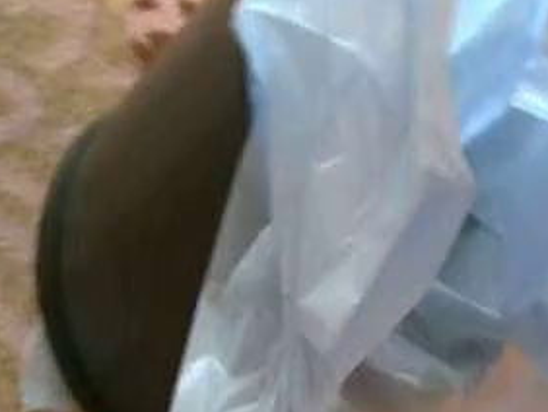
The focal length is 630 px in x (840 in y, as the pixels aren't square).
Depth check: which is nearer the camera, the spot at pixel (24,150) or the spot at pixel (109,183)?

The spot at pixel (109,183), by the look of it.

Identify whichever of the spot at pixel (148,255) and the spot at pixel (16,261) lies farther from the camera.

the spot at pixel (16,261)

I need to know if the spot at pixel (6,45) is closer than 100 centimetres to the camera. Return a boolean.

True

